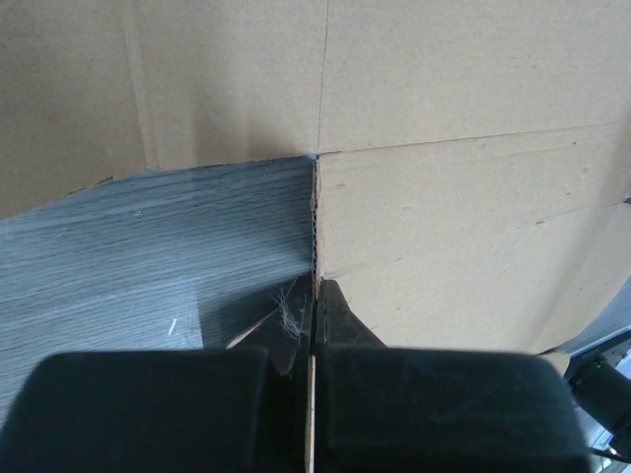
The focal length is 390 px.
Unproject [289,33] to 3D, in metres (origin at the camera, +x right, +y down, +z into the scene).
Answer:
(-0.009, -0.068, 0.127)

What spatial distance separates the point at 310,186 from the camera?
163mm

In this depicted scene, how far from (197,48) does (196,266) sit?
0.082 metres

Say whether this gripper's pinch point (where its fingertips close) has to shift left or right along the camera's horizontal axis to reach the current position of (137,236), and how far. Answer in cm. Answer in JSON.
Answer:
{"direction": "left", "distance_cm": 6.3}

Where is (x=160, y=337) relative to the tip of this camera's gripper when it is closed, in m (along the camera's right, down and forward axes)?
(-0.066, 0.027, 0.019)

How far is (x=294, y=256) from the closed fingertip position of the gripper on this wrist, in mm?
32

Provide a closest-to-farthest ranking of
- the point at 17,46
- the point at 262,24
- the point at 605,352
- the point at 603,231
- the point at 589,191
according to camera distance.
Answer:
1. the point at 17,46
2. the point at 262,24
3. the point at 589,191
4. the point at 603,231
5. the point at 605,352

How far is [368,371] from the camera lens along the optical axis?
0.110ft

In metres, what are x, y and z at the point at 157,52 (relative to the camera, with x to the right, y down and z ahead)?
(-0.047, -0.055, 0.114)

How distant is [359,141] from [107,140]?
0.307ft

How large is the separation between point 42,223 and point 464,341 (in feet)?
0.912

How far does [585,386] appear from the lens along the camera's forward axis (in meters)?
0.453

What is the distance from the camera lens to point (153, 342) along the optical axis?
0.168 metres

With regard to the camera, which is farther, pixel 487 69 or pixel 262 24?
pixel 487 69

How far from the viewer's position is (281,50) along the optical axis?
12.9 centimetres

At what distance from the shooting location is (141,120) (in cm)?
12.1

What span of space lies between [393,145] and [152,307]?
124mm

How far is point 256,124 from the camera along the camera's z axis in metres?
0.139

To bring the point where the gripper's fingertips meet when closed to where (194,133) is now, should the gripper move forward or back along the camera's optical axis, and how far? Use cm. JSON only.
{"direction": "back", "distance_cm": 1.9}

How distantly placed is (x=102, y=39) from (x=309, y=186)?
87mm

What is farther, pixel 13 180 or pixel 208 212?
pixel 208 212

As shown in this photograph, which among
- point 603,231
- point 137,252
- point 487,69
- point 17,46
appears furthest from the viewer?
point 603,231

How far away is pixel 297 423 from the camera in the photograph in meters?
0.062

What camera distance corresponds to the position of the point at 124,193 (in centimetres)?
13.1

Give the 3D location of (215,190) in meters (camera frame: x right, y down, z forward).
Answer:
(-0.038, -0.018, 0.145)

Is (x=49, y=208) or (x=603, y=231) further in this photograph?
(x=603, y=231)

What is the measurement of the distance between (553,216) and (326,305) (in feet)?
0.721
